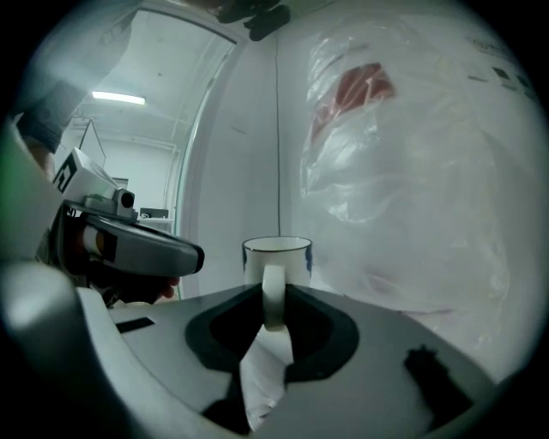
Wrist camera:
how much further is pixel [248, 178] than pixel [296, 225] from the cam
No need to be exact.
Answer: 223 millimeters.
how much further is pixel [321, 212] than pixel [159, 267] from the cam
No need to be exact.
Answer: 260 millimeters.
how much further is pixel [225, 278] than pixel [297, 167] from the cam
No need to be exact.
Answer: 166 millimeters.
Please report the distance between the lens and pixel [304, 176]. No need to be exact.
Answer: 384 millimeters.
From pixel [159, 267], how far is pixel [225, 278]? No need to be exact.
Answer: 570 millimeters.
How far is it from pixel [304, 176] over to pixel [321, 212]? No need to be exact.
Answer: 128 millimeters.
